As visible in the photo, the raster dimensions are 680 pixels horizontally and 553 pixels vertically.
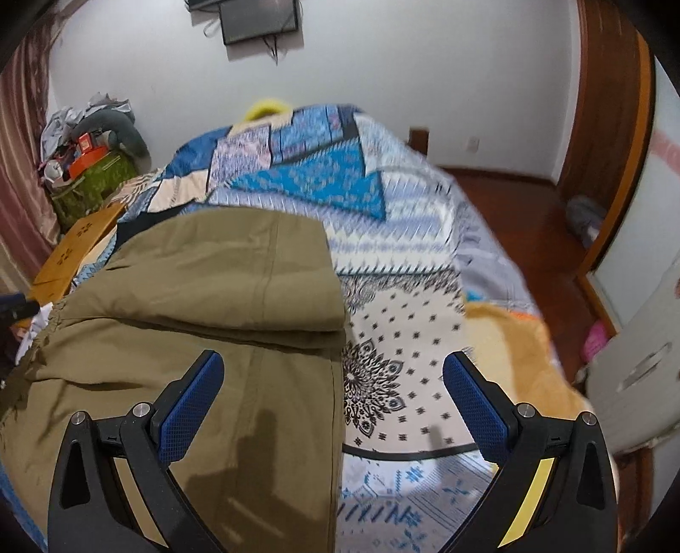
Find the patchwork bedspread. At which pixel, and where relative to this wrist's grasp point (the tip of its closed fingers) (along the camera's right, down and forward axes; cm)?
[408, 238], offset (10.5, -9.9, 22.9)

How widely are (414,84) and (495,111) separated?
59.5cm

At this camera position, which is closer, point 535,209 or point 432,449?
point 432,449

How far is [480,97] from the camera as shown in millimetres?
1132

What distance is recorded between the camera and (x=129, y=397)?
127 millimetres

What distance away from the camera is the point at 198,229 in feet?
0.957

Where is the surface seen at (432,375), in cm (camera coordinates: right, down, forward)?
(8.9, 8.4, 21.5)

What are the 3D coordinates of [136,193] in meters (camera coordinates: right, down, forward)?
(-0.779, -0.352, 0.779)

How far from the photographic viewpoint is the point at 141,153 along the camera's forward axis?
4.060 feet

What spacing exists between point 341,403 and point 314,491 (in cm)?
7.4

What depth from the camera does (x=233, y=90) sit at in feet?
3.641

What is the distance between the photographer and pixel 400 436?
0.187 m

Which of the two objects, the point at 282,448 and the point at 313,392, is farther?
the point at 313,392

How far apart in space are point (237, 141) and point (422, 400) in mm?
755

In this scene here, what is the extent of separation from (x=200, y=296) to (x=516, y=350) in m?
0.294

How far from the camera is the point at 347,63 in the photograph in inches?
41.14

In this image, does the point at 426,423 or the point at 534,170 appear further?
the point at 534,170

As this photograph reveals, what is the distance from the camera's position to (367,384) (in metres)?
0.227
